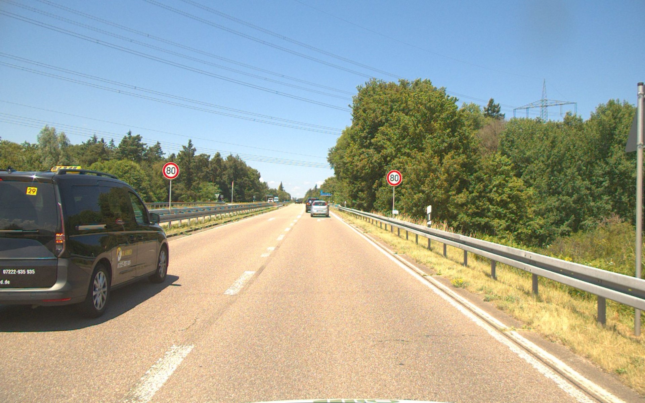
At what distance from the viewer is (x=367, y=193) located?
5320cm

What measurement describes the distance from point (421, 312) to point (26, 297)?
4865mm

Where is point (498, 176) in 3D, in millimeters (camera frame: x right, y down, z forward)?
(14864, -1818, 47361)

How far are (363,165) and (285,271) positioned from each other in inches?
1522

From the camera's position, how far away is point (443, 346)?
5.77 meters

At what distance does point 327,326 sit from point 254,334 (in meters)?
0.91

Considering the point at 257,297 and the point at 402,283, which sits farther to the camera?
the point at 402,283

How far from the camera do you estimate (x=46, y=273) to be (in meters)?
5.38

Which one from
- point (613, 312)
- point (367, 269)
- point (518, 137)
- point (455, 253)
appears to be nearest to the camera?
point (613, 312)

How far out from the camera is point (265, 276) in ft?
36.2

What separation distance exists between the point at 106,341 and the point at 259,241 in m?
14.2

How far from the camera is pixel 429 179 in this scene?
35.2 metres

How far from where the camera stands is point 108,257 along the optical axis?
701cm

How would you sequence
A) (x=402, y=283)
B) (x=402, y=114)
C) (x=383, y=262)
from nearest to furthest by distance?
(x=402, y=283) → (x=383, y=262) → (x=402, y=114)

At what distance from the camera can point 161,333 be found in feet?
20.4

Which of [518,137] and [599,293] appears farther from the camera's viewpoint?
[518,137]

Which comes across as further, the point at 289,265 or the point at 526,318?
the point at 289,265

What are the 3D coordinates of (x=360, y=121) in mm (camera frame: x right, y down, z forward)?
(3245, -7213, 53230)

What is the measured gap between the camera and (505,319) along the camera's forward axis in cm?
723

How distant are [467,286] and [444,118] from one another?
34153mm

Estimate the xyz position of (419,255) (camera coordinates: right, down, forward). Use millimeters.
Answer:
(2507, 1475, 14765)

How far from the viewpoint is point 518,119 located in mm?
64417

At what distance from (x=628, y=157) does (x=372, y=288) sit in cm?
5565
